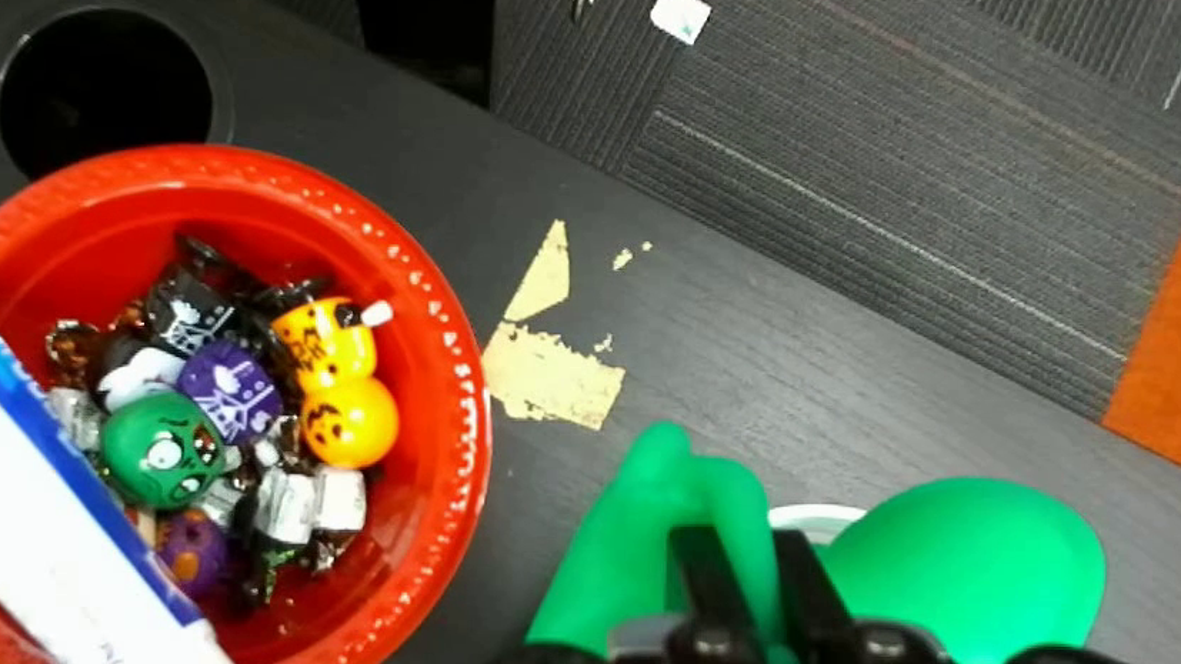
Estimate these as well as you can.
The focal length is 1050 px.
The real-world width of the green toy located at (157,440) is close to 3 centimetres.
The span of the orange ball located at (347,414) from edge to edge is 3 centimetres.
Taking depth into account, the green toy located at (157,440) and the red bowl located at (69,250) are 8 centimetres apart.
